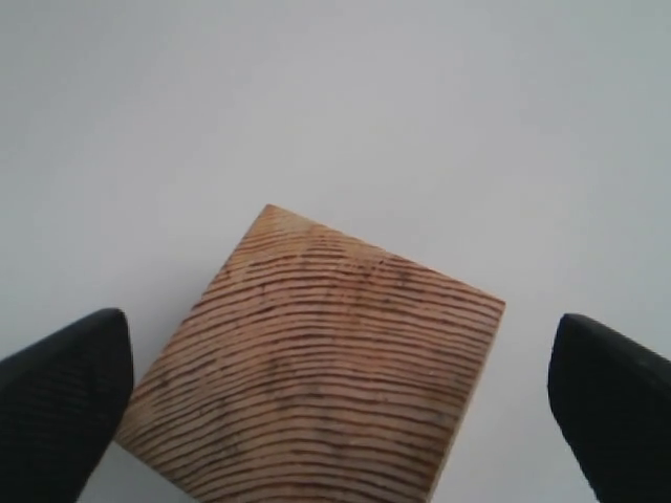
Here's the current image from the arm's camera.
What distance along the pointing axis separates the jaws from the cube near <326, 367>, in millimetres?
12mm
